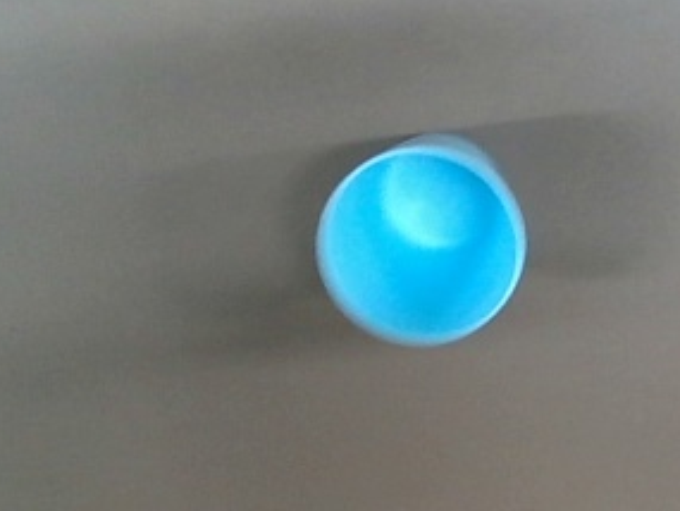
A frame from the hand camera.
**Question:** For point (659, 39) and point (184, 388), whose distance to the camera is larger?
**Answer:** point (184, 388)

**Question:** Which is at a greater distance from the camera, point (654, 211) or point (20, 306)?
**Answer:** point (20, 306)

**Question:** Need depth of point (392, 483) from the camera. Use cm.
**Answer:** around 48.0 cm

**Question:** What is the Euclidean distance between point (654, 211) and point (20, 306), in cm?
**Answer:** around 31.2 cm

**Question:** Is point (213, 170) more distant from the camera than 94 cm? (Y/N)
**Answer:** N

